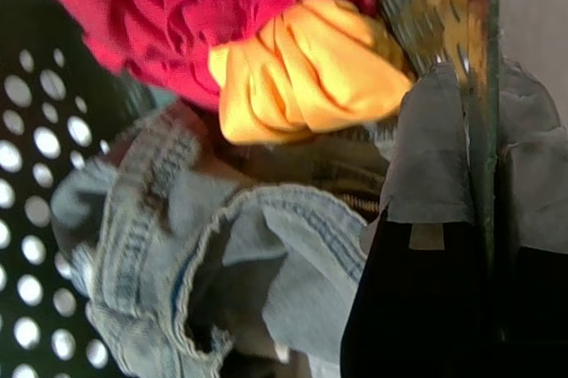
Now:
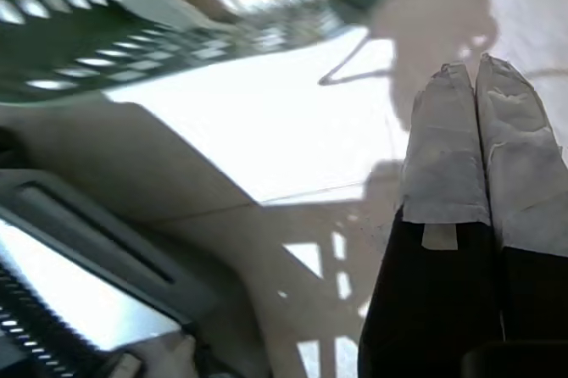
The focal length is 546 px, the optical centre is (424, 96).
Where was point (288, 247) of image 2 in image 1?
out of view
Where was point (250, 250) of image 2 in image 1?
out of view
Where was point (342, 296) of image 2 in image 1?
out of view
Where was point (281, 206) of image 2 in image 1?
out of view
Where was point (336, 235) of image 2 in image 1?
out of view
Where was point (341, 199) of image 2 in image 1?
out of view
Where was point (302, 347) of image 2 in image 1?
out of view
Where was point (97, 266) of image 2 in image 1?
out of view
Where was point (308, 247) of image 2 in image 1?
out of view
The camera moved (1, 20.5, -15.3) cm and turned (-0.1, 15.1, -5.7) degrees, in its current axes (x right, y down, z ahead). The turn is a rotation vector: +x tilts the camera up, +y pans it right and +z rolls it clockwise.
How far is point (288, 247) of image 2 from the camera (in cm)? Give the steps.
In image 1: out of view, so can't triangulate
Depth ≈ 62.6 cm
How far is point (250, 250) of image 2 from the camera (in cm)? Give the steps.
In image 1: out of view, so can't triangulate
Depth ≈ 62.0 cm
